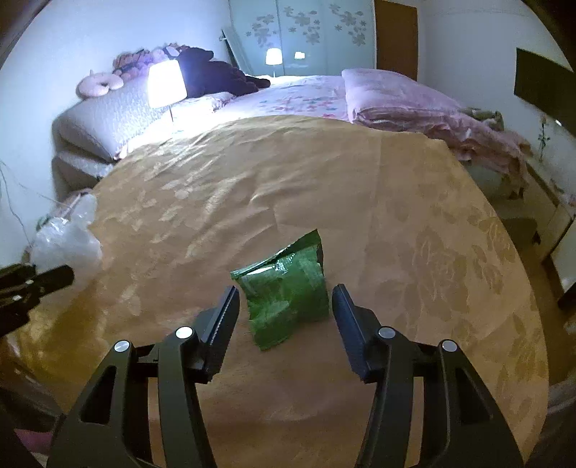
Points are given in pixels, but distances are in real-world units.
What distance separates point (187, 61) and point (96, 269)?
165.6cm

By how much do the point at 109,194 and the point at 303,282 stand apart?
31.5 cm

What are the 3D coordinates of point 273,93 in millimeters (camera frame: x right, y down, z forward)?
(-86, -937, 1229)

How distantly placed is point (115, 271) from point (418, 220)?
27.4 cm

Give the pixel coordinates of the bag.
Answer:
[68,241]

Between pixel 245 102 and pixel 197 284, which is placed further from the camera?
pixel 245 102

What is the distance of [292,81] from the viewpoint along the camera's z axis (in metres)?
1.58

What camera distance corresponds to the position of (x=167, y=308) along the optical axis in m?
0.13

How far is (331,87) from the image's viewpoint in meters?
1.23

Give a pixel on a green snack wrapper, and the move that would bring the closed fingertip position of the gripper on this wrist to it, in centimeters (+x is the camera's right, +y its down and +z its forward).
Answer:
[284,284], offset (-0.2, -1.1, -1.2)

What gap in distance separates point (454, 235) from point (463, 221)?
2.8 cm

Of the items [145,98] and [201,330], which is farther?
[145,98]

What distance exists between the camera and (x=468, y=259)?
13.6cm

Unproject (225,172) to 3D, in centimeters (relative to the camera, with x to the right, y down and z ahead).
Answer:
(-6.9, -7.3, 24.1)

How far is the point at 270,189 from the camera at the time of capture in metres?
0.21

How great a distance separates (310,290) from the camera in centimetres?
11.4

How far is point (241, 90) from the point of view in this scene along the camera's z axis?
1.29 metres

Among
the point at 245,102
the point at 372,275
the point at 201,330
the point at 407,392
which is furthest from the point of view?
the point at 245,102

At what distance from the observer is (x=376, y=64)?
7.980 feet
